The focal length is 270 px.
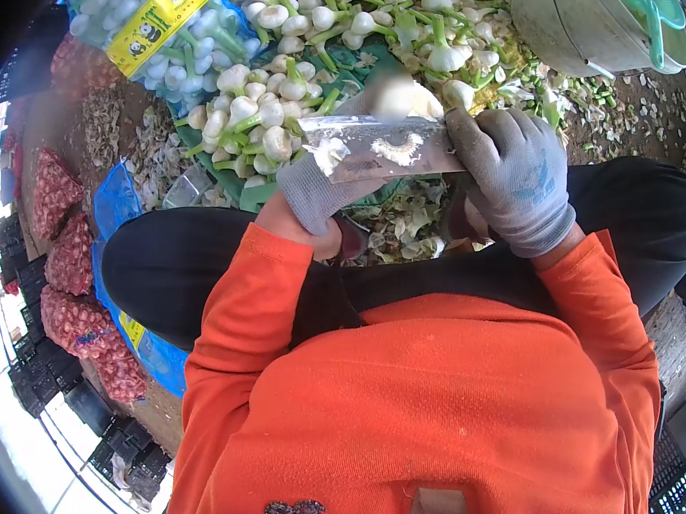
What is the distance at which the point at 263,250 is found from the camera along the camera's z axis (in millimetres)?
199

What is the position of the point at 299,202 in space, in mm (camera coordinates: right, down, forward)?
(-30, -37, 185)

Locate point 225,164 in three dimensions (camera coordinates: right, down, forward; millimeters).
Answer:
(-274, -212, 560)

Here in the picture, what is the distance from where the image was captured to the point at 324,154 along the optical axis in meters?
0.13

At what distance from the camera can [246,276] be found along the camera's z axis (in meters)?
0.20

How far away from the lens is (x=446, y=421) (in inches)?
4.40

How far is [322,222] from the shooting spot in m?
0.20

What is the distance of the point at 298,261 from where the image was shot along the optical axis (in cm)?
22.5

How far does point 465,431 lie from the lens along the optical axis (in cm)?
10.6

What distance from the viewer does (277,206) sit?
0.20 metres

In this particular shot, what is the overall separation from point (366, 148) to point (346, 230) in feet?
1.31

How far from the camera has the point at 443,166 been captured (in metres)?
0.15

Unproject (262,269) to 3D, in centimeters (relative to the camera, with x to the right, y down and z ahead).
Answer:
(-6.2, 1.0, 20.4)
